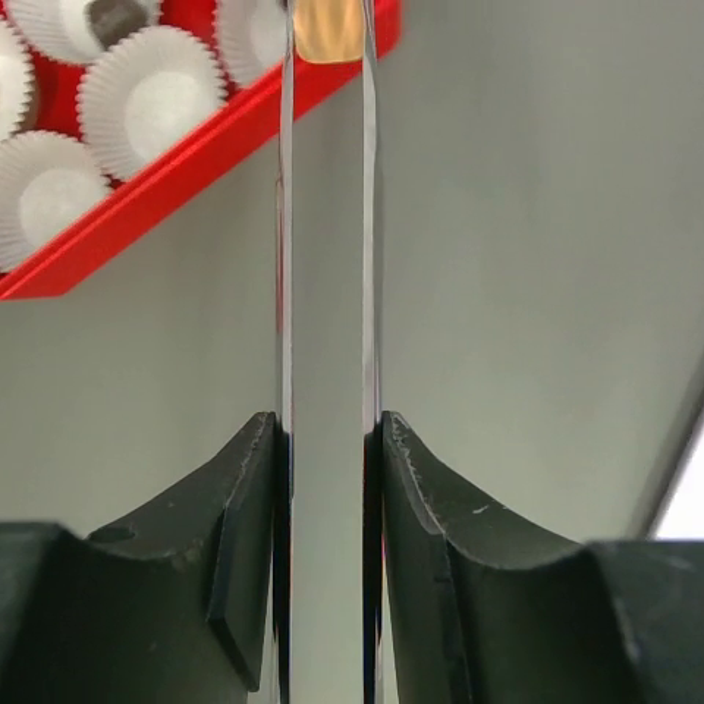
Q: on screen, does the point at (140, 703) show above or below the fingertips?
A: Below
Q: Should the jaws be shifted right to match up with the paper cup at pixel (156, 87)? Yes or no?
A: No
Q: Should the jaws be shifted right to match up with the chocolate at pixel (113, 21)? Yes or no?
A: No
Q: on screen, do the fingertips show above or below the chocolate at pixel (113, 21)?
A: Below
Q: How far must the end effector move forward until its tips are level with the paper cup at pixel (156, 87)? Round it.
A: 22 cm
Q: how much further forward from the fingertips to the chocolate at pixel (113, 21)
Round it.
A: 22 cm
